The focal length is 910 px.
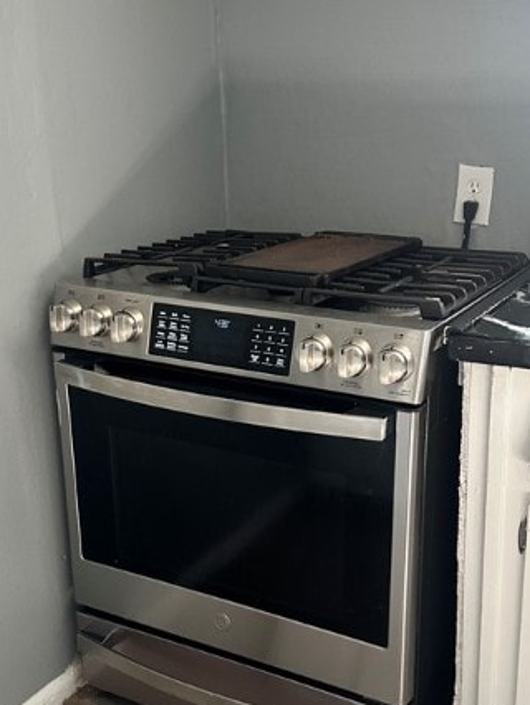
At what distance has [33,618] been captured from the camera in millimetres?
1818

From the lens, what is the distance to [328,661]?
1545 millimetres

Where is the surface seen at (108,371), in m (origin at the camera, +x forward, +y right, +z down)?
(1.70, -0.29, 0.04)

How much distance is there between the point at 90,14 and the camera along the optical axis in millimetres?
1789

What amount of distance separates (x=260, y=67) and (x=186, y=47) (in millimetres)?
183

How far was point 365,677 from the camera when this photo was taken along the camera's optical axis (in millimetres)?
1511

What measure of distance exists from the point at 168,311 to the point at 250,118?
2.61 feet

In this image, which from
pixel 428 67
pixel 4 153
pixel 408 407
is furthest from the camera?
pixel 428 67

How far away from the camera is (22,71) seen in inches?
65.1

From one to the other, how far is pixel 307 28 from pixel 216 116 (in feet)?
0.97

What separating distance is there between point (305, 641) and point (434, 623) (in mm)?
230

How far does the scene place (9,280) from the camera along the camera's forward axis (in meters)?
1.68

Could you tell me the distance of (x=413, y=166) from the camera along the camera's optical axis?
2.00m

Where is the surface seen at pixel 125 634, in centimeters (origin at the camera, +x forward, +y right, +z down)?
(182, -28, 57)

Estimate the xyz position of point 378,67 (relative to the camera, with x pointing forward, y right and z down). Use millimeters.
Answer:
(1996, 247, -616)

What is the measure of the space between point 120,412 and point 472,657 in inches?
29.9

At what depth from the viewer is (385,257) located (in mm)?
1780

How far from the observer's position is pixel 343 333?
1392mm

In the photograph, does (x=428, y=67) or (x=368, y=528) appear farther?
(x=428, y=67)

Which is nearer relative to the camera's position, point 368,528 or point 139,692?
point 368,528

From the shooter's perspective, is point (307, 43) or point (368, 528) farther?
point (307, 43)

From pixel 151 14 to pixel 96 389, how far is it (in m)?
0.83

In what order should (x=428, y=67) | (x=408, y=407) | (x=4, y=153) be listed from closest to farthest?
(x=408, y=407), (x=4, y=153), (x=428, y=67)
